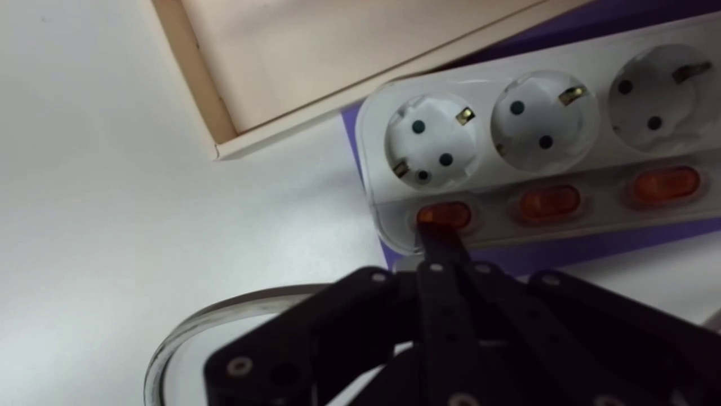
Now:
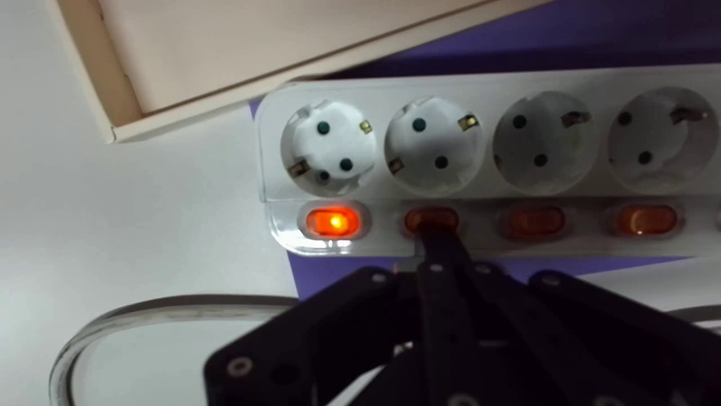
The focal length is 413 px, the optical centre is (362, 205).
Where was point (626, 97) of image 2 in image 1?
out of view
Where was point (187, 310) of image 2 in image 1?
[278, 302]
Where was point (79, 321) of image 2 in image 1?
[171, 322]
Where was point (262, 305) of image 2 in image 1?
hidden
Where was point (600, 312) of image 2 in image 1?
on the gripper
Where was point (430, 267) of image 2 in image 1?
on the gripper
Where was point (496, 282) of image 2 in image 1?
on the gripper
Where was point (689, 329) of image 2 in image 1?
on the gripper
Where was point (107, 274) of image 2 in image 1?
[197, 272]
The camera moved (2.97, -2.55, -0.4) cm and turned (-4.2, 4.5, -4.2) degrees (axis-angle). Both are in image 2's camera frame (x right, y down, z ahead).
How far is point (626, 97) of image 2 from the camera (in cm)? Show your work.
Same point in image 1: out of view, so can't triangulate
Estimated depth ≈ 15.0 cm
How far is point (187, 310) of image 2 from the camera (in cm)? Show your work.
Same point in image 1: (278, 302)
Lens distortion: small
Corrected for the turn = (278, 302) rotated by (4.2, -4.5, 4.2) degrees = (239, 265)
Disparity in x = 239 - 187 = 52 px
Pixels from centre = 239 - 362 = -123 px
Depth = (focal length × move right - pixels from centre × move ahead) / disparity = (413 × 2.97 - (-123) × (-0.4)) / 52 = (1226.61 - 49.2) / 52 = 1177.41 / 52 = 22.6 cm
